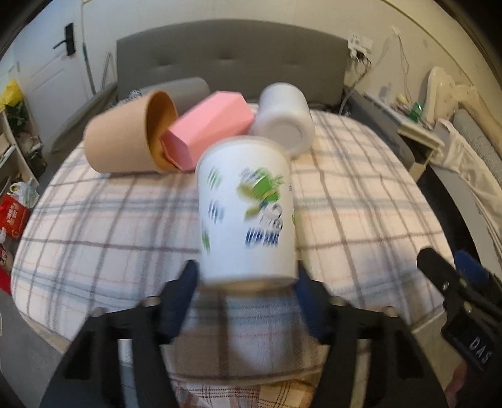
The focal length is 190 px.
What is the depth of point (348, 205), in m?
0.18
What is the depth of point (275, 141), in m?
0.20
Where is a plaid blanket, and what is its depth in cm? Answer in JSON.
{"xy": [103, 240], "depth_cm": 13.9}
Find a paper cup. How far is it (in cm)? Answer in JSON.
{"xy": [248, 251], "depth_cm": 8.9}
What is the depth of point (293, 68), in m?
0.68
